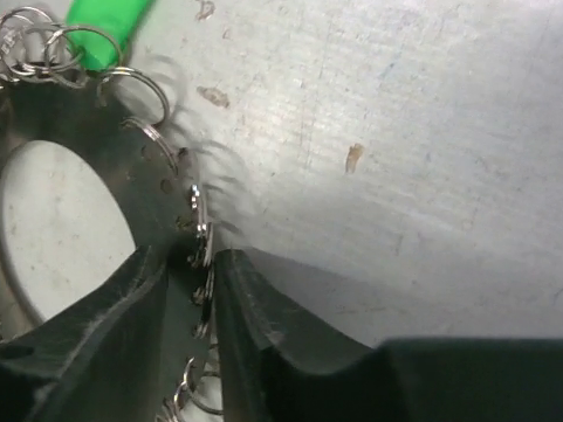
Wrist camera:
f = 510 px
> i need the depth for the spot at (549,123)
Measure in mm.
about 109 millimeters
> What's the camera depth reading for the spot at (516,257) (mm)?
about 119 millimeters
> Depth estimate for the spot at (208,297), please. Measure in mm.
about 154 millimeters
> Work out whether the spot at (322,308) or the spot at (486,28) is the more distant one.
the spot at (322,308)
